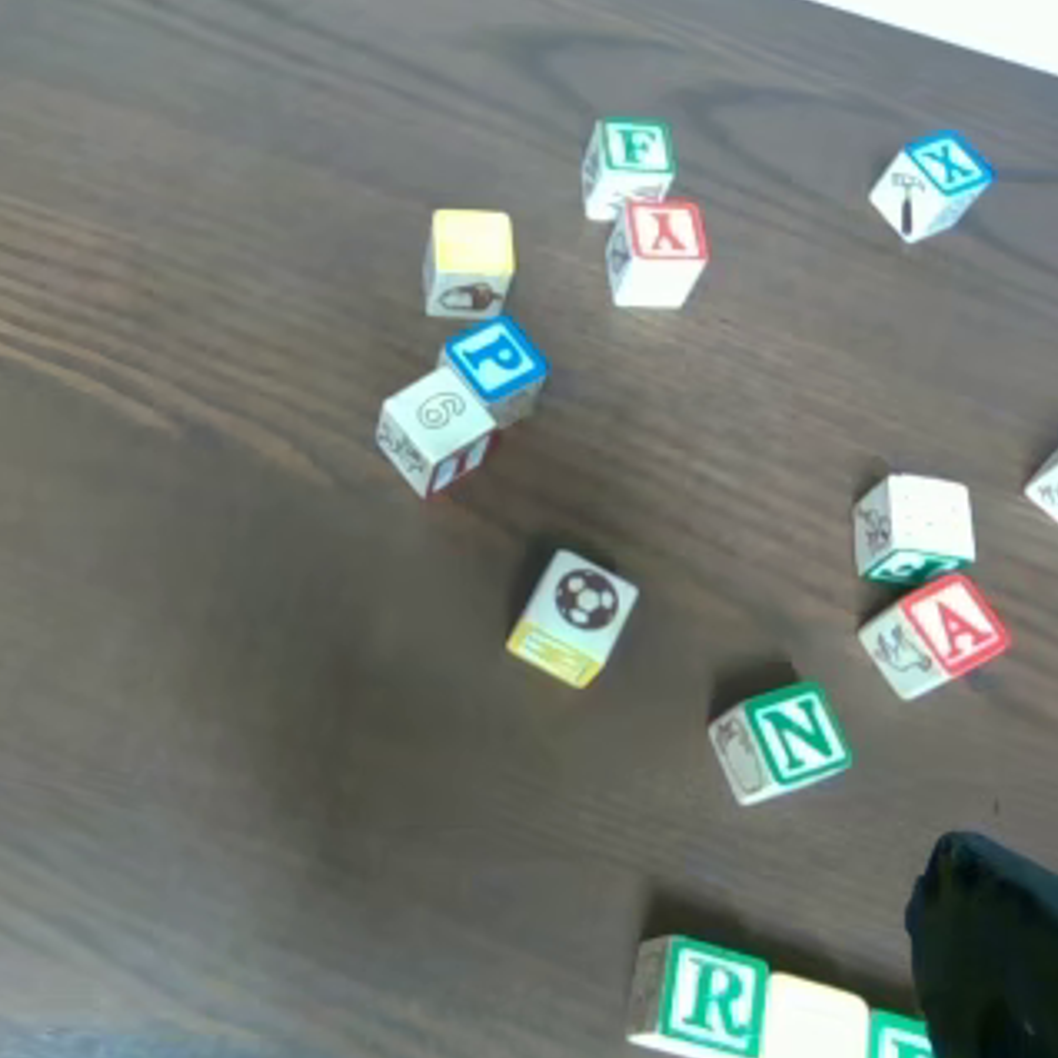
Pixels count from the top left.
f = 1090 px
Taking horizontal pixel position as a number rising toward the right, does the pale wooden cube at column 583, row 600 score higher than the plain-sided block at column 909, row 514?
No.
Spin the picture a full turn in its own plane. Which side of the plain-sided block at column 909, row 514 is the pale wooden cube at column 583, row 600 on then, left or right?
Left.
